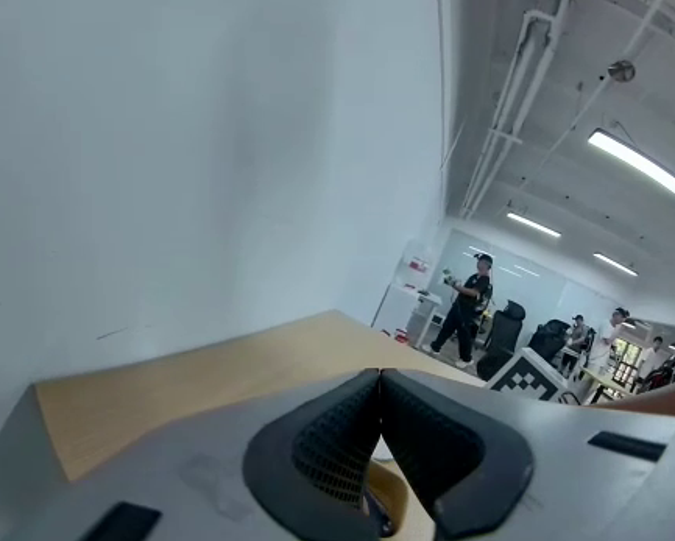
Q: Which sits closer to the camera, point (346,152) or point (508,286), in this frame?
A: point (346,152)
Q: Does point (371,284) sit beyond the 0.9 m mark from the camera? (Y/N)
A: Y
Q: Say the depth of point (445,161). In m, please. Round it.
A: about 2.0 m
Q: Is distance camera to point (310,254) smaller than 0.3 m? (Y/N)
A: N
